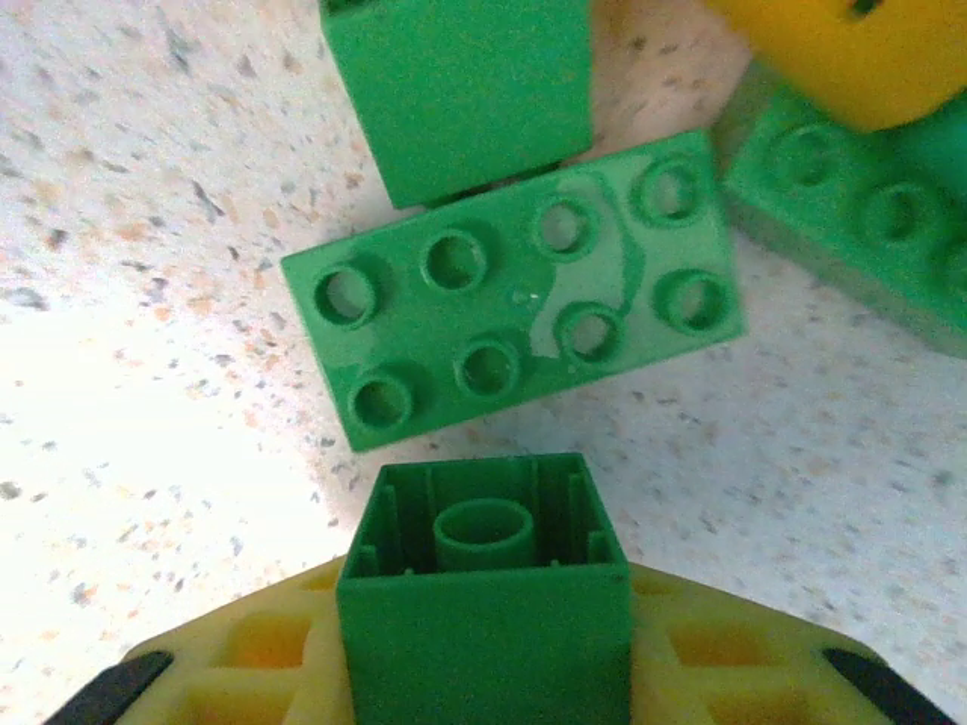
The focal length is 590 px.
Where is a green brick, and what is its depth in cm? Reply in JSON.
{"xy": [485, 585], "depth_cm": 6.4}
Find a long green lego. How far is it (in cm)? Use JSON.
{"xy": [552, 283], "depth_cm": 8.6}
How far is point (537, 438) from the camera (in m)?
0.112
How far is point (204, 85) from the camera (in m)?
0.095
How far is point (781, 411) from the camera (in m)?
0.114
